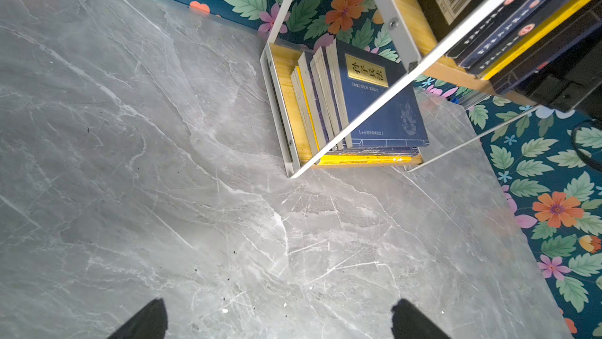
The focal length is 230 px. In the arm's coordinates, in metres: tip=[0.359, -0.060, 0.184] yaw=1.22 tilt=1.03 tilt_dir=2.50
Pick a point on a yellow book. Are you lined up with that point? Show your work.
Yellow book: pixel (535, 34)
Where the gripper would land, going straight down: (203, 317)
Error right in the picture ≈ 0.165 m
Error up in the picture ≈ 0.166 m
Picture right, in the arm's axes = (cos(yaw), sin(yaw)) = (cos(1.22), sin(1.22)) = (0.344, 0.939)
Picture up, in the arm's axes = (-sin(yaw), cos(yaw)) = (-0.939, 0.344)
Move = error right × picture right + error up × picture up = 0.165 × (0.344, 0.939) + 0.166 × (-0.939, 0.344) = (-0.099, 0.212) m
Target = tip + move = (0.359, -0.060) + (-0.099, 0.212) = (0.260, 0.152) m
Distance to move = √((-0.099)² + 0.212²) = 0.234 m
Lined up (within 0.02 m)? 0.234 ≥ 0.02, so no
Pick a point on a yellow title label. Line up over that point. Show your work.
Yellow title label: pixel (367, 71)
Where the gripper would land, going straight down: (203, 317)
Error right in the picture ≈ 0.160 m
Error up in the picture ≈ 0.279 m
Picture right, in the arm's axes = (cos(yaw), sin(yaw)) = (cos(1.22), sin(1.22)) = (0.344, 0.939)
Picture up, in the arm's axes = (-sin(yaw), cos(yaw)) = (-0.939, 0.344)
Move = error right × picture right + error up × picture up = 0.160 × (0.344, 0.939) + 0.279 × (-0.939, 0.344) = (-0.207, 0.246) m
Target = tip + move = (0.359, -0.060) + (-0.207, 0.246) = (0.152, 0.186) m
Distance to move = √((-0.207)² + 0.246²) = 0.322 m
Already lined up (within 0.02 m)? 0.322 ≥ 0.02, so no
